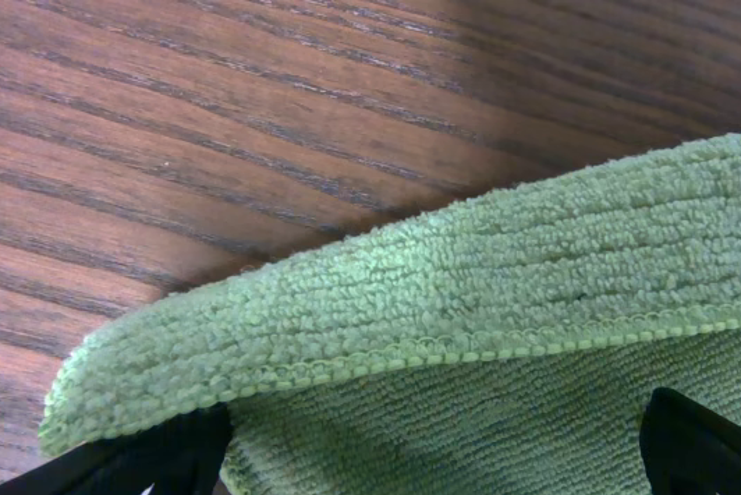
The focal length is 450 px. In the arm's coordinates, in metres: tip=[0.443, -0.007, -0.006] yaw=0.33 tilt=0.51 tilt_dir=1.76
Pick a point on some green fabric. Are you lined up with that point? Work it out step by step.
Green fabric: pixel (369, 391)
Spot straight below the gripper: (425, 404)
Error right in the image ≈ -0.012 m
Error up in the image ≈ 0.003 m
Image right, in the arm's axes = (cos(yaw), sin(yaw)) = (cos(0.33), sin(0.33)) = (0.946, 0.324)
Image up, in the arm's axes = (-sin(yaw), cos(yaw)) = (-0.324, 0.946)
Move = error right * image right + error up * image up = -0.012 * (0.946, 0.324) + 0.003 * (-0.324, 0.946) = (-0.012, -0.001) m
Goal = tip + move = (0.443, -0.007) + (-0.012, -0.001) = (0.431, -0.008) m
Length of the move = sqrt((-0.012)^2 + (-0.001)^2) = 0.012 m
Lined up (within 0.02 m)? 0.012 < 0.02, so yes
